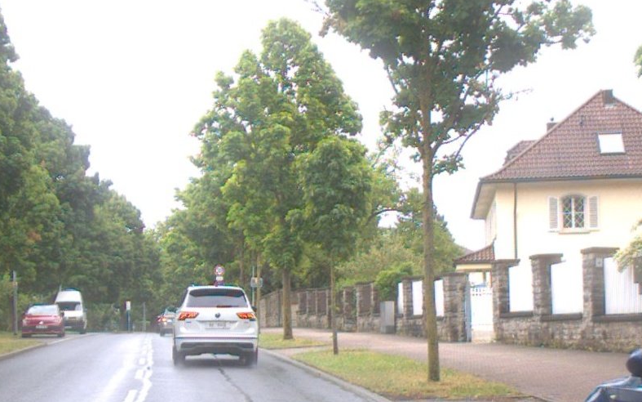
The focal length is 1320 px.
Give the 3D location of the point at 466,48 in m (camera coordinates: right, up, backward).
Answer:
(2.16, 2.15, -19.74)

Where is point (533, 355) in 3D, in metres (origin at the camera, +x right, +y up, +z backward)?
(4.09, -2.83, -25.35)

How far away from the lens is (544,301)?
29.5 meters

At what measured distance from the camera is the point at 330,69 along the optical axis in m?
42.1

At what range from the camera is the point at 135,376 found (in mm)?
22960

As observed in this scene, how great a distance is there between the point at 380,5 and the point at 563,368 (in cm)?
660

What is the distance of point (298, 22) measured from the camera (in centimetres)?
4183

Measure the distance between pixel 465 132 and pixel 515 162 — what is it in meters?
41.0

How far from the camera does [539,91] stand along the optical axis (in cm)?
1865

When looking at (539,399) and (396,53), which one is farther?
(396,53)

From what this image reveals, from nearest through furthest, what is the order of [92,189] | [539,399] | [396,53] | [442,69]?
[539,399] → [396,53] → [442,69] → [92,189]

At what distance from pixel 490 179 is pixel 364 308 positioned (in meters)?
8.76

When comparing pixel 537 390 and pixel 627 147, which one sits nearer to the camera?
pixel 537 390

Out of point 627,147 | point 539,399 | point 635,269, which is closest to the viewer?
point 539,399

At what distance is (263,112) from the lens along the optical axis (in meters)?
39.4

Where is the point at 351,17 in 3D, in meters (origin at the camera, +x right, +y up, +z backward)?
(0.47, 2.60, -19.76)

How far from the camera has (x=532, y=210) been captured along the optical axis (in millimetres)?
59915

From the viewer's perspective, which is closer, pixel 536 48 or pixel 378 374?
pixel 536 48

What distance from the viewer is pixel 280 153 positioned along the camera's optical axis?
38.3m

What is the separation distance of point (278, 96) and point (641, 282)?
60.0 ft

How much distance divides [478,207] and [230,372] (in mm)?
46726

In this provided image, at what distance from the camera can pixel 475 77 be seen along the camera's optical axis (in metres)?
20.1

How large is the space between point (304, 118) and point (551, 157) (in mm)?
23265
